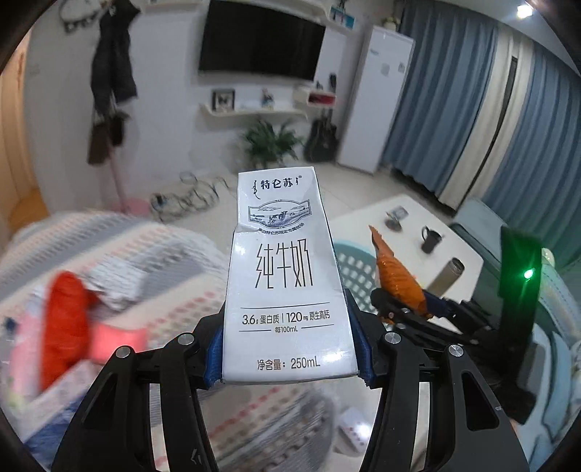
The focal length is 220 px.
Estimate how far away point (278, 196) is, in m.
0.133
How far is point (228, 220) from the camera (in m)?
1.438
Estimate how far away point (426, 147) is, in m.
2.040
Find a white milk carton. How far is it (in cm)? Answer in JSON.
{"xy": [283, 275], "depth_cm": 10.2}
